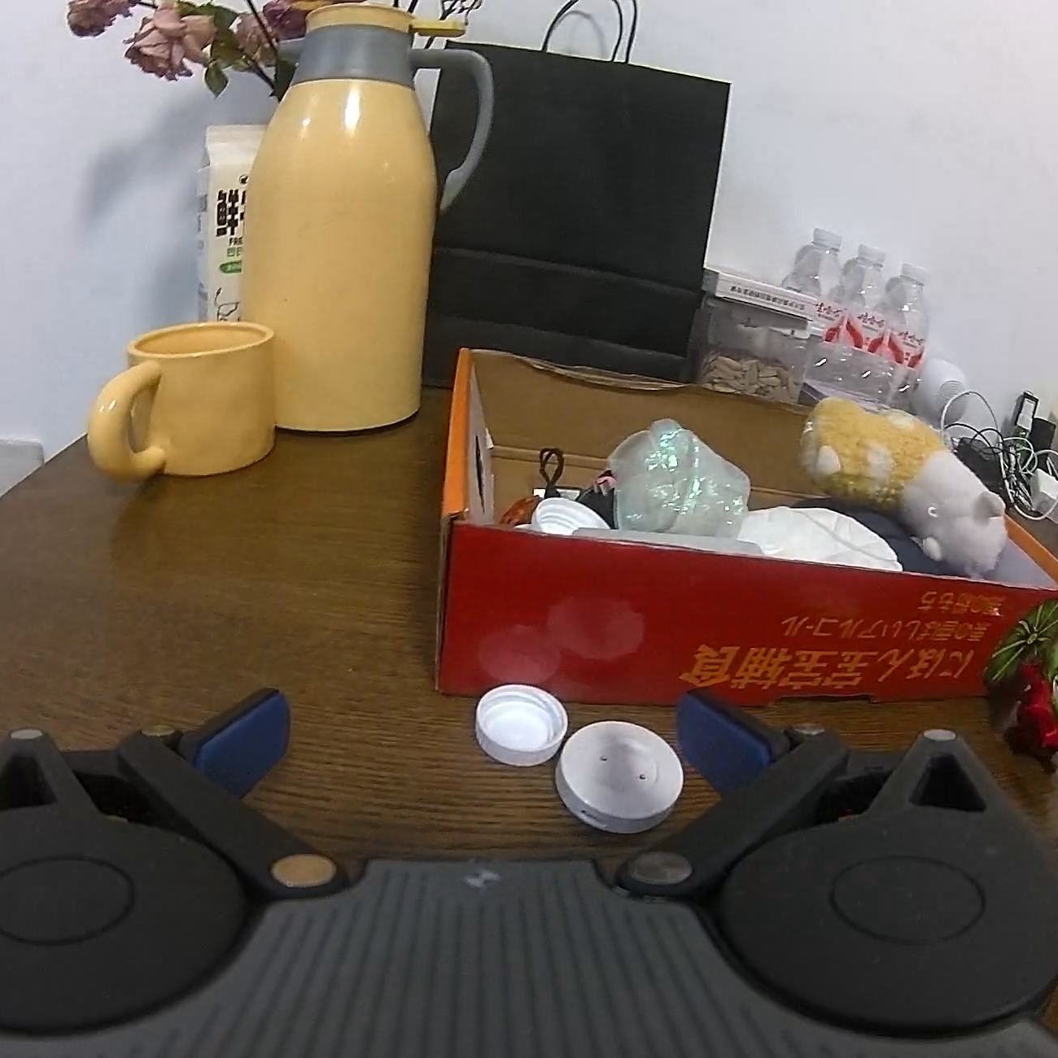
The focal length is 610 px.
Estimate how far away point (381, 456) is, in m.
0.384
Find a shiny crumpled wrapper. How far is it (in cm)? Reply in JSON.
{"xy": [679, 481], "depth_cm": 25.1}
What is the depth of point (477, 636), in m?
0.194
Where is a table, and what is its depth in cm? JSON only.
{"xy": [203, 587], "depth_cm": 24.7}
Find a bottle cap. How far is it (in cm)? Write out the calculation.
Pixel: (521, 723)
Edge pixels: (474, 725), (568, 725)
Span in the image = 568 - 474 = 94 px
Physical span ≈ 3.1 cm
Distance = focal length * physical span / span in the image = 610 * 3.1 / 94 = 20.1 cm
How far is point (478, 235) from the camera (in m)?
0.477
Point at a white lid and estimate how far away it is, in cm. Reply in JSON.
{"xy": [561, 515], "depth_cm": 27.0}
